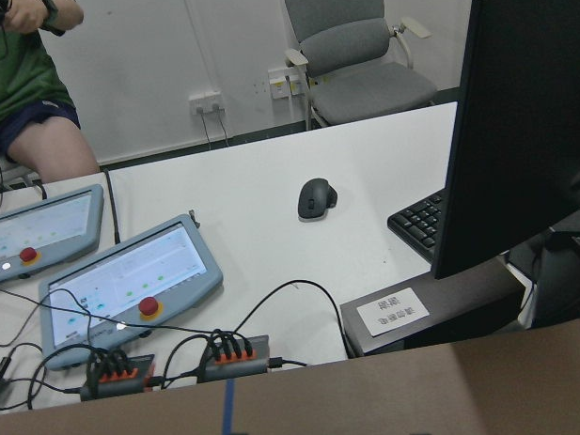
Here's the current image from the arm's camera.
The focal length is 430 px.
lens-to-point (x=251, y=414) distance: 46 cm.
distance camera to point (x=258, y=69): 220 cm.
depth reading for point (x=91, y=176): 110 cm.
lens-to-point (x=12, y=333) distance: 76 cm.
